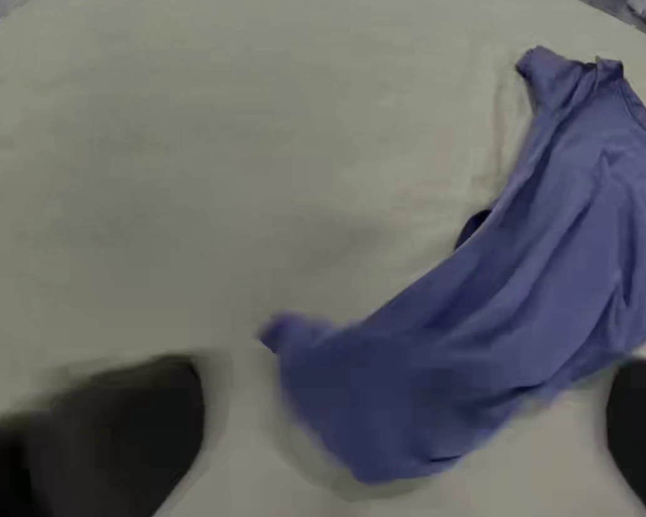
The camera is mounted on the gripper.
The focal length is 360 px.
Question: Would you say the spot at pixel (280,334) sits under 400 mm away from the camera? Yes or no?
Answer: yes

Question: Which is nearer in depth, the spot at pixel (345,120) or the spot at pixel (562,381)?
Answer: The spot at pixel (562,381) is in front.

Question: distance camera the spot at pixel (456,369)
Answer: It's 167 mm away.

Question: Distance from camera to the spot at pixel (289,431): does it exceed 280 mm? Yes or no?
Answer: no

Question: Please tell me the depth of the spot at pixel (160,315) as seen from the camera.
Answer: Maybe 194 mm.

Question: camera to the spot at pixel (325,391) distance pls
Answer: About 172 mm from the camera.

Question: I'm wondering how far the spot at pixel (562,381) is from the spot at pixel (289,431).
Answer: Just about 157 mm.

